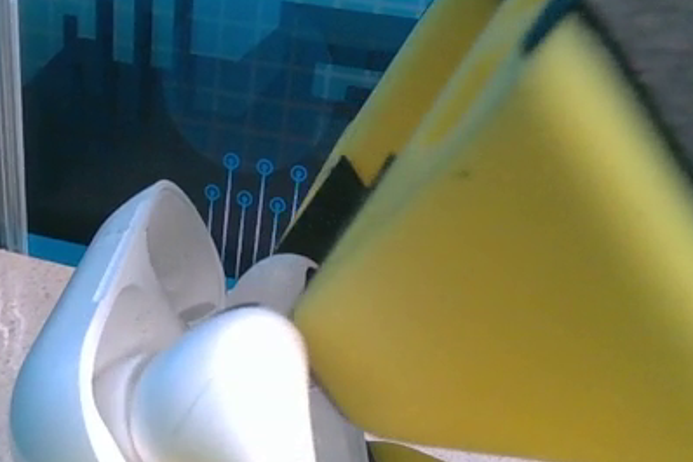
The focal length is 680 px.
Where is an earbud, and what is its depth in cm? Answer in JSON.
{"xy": [222, 421], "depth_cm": 5.8}
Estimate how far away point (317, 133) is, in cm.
68.1
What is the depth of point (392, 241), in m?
0.053
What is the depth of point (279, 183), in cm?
71.2
